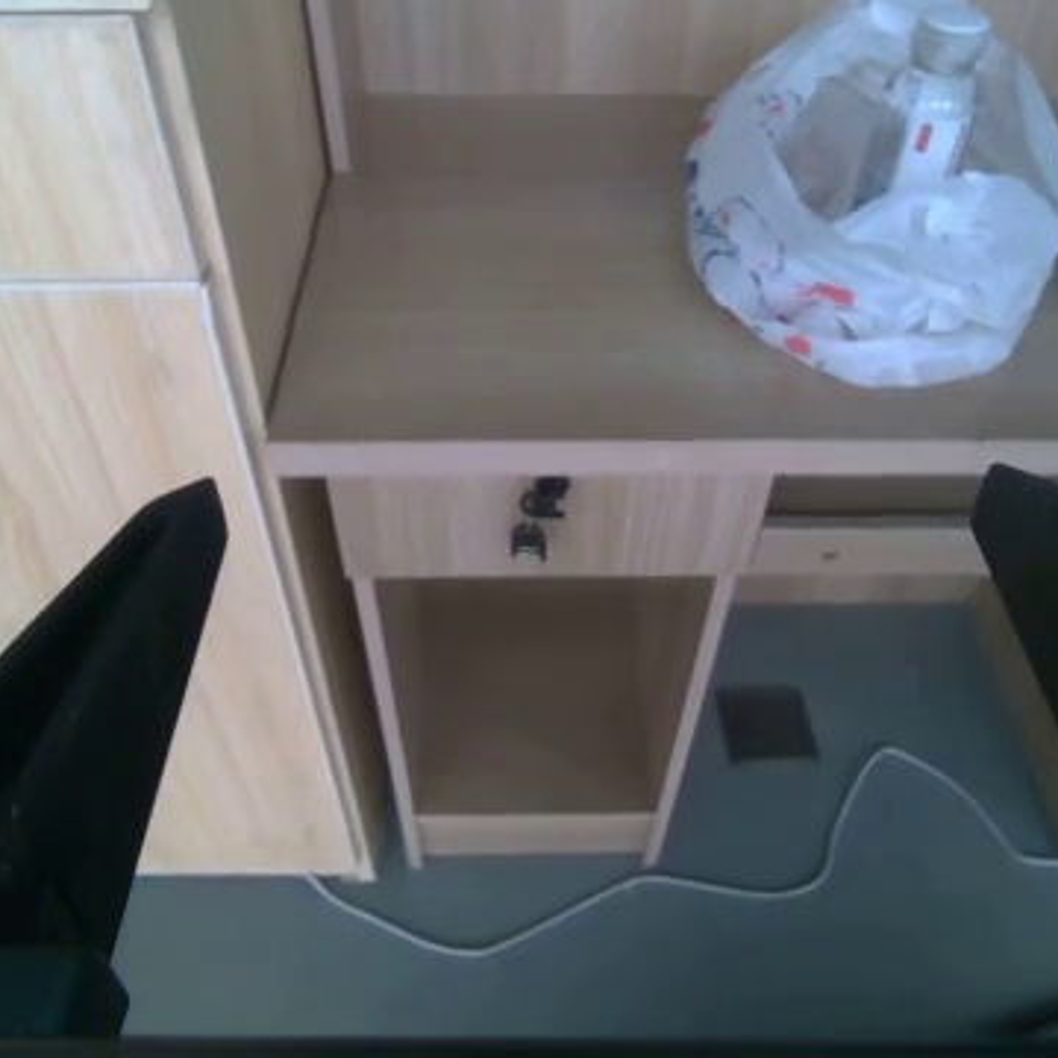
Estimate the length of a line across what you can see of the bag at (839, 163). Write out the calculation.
Physical size ≈ 22.3 cm
Opposite edges: (719, 98), (1047, 277)
Apparent size = √((1047 − 719)² + (277 − 98)²) = 374 px
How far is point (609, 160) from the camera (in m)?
0.696
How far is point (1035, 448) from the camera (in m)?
0.526
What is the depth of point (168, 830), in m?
0.836
